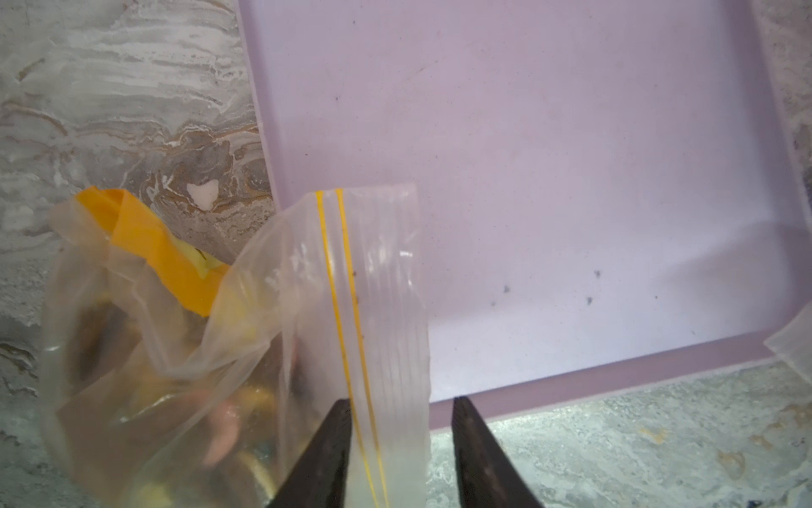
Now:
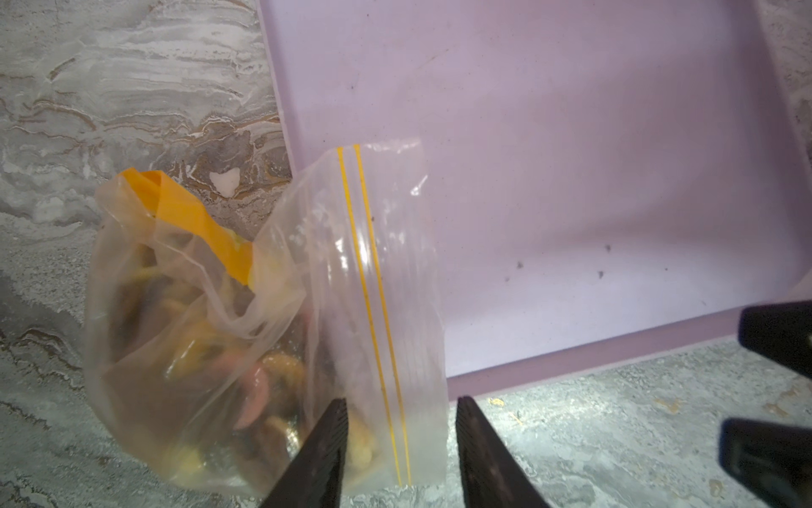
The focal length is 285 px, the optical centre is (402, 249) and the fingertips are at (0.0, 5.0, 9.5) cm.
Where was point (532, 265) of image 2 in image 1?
[519, 287]
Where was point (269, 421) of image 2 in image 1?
[239, 457]
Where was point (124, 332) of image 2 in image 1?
[82, 363]
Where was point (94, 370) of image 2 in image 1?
[49, 405]
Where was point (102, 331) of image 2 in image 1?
[57, 363]
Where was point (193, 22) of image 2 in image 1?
[170, 23]
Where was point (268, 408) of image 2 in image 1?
[240, 442]
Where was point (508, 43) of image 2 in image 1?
[501, 55]
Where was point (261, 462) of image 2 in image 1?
[231, 499]
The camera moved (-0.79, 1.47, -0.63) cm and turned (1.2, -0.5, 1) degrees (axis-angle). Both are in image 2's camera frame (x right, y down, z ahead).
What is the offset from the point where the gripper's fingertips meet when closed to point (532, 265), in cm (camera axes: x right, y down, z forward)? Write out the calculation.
Match in image 1: (519, 287)
Lens distortion: small
Corrected for the turn = (519, 287) rotated by (-1.2, 0.5, -1) degrees = (523, 291)
Shift in y = 291 - 265 = 26 px
Pixels from centre = 291 - 249 = 42 px
Depth = (focal length * move down - pixels from centre * move ahead) / shift = (285 * 1.47 - 42 * (-0.63)) / 26 = (418.95 - (-26.46)) / 26 = 445.41 / 26 = 17.1 cm
Right of the camera = (x - centre x) * depth / focal length = (532 - 402) * 17.1 / 285 = 7.8 cm
Down from the camera = (y - centre y) * depth / focal length = (265 - 249) * 17.1 / 285 = 1.0 cm
Offset = (right, down, depth) - fingertips = (7.8, 1.0, 17.1) - (0.0, 5.0, 9.5) = (7.8, -4.0, 7.6) cm
Between the fingers? no
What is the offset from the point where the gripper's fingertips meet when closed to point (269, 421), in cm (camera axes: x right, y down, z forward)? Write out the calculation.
Match in image 1: (239, 457)
Lens distortion: small
Corrected for the turn = (239, 457) rotated by (-1.2, 0.5, -1) degrees = (243, 468)
Shift in y = 468 - 421 = 47 px
Pixels from centre = 468 - 249 = 219 px
Depth = (focal length * move down - pixels from centre * move ahead) / shift = (285 * 1.47 - 219 * (-0.63)) / 47 = (418.95 - (-137.97)) / 47 = 556.92 / 47 = 11.8 cm
Right of the camera ≈ -5.6 cm
Down from the camera ≈ 6.6 cm
Offset = (right, down, depth) - fingertips = (-5.6, 6.6, 11.8) - (0.0, 5.0, 9.5) = (-5.6, 1.6, 2.3) cm
Between the fingers? no
